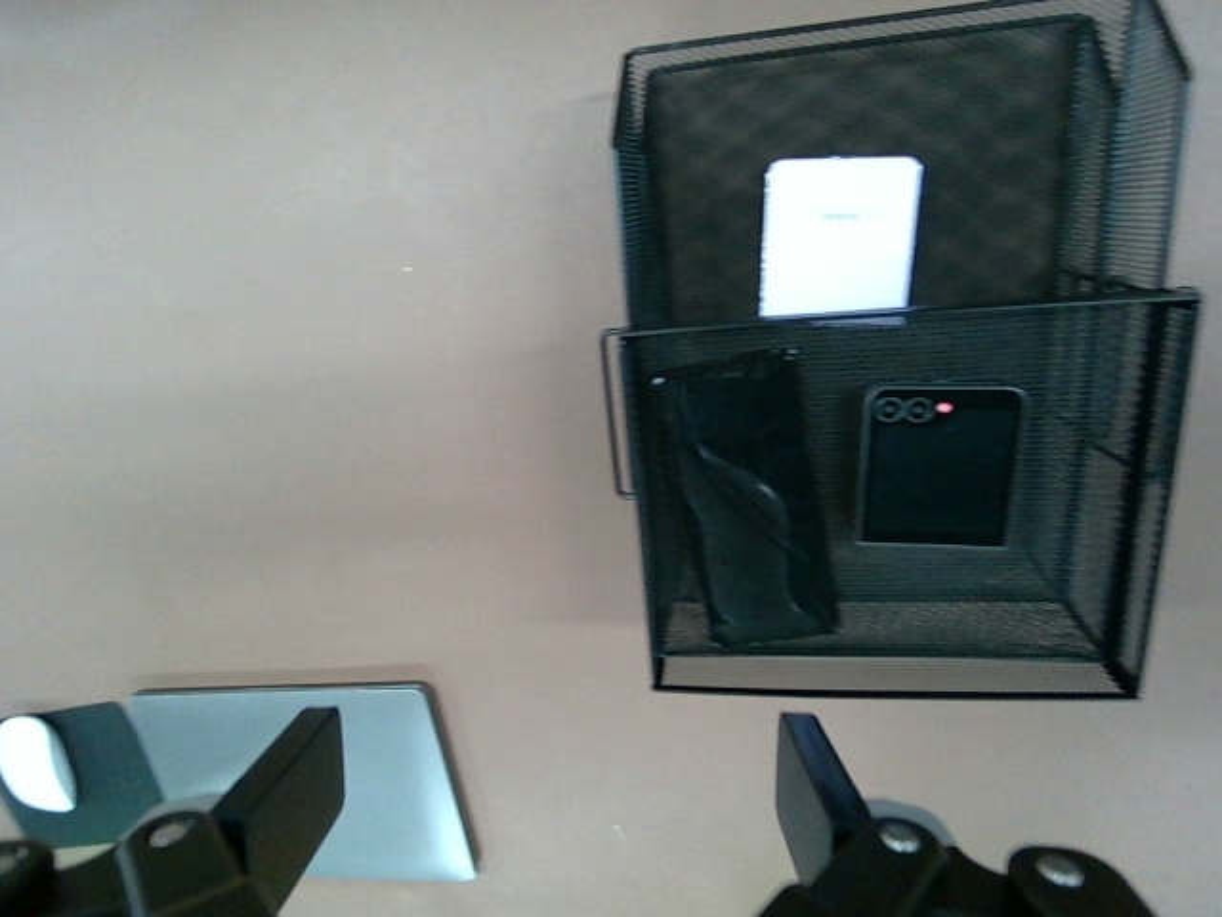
Horizontal move in the image needed to bring the phone at (940,444) to the mouse at (35,768): left.
Pushing the mouse at (35,768) to the phone at (940,444) moves it, in depth from the camera, closer
The vertical direction in the picture that takes the phone at (940,444) to the mouse at (35,768) is down.
